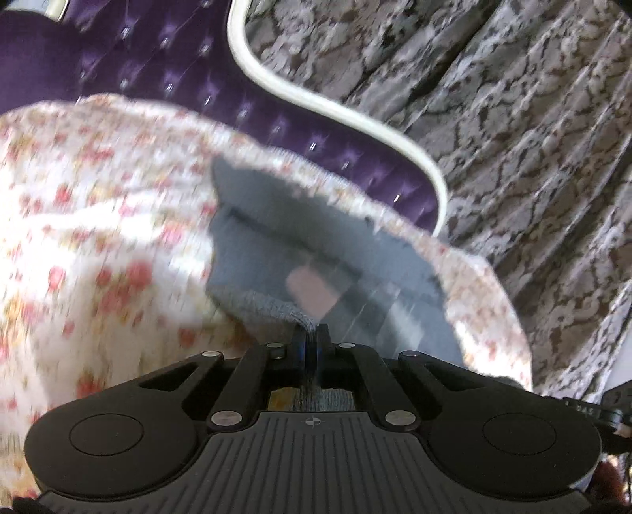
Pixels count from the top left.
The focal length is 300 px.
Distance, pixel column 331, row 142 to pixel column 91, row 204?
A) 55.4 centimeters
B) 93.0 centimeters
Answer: A) 55.4 centimeters
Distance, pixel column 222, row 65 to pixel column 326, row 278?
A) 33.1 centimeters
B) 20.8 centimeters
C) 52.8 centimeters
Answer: C) 52.8 centimeters
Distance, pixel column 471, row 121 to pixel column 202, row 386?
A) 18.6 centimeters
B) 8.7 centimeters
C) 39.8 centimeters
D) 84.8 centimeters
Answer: D) 84.8 centimeters
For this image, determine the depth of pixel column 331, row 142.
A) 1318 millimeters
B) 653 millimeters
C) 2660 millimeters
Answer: B) 653 millimeters
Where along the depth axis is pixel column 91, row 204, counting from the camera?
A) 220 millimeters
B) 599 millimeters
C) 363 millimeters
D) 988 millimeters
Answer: A) 220 millimeters
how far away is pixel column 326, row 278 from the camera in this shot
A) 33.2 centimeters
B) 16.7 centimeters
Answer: A) 33.2 centimeters
